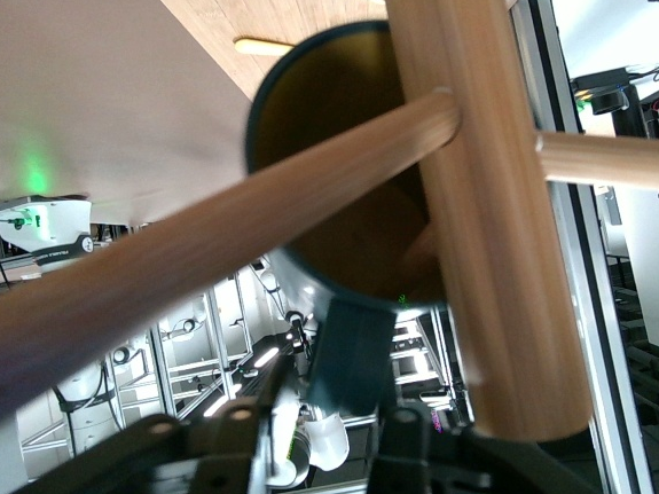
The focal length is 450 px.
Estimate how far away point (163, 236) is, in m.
0.061
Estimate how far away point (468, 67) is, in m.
0.086
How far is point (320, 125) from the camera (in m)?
0.146
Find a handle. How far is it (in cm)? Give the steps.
Location: (348, 351)
Opposite edges: (347, 415), (355, 303)
Span in pixels = sqrt((355 - 347)^2 + (415 - 303)^2) = 112 px
Actual span: about 2.8 cm
Depth = focal length * actual span / span in pixels = 450 * 2.8 / 112 = 11.2 cm
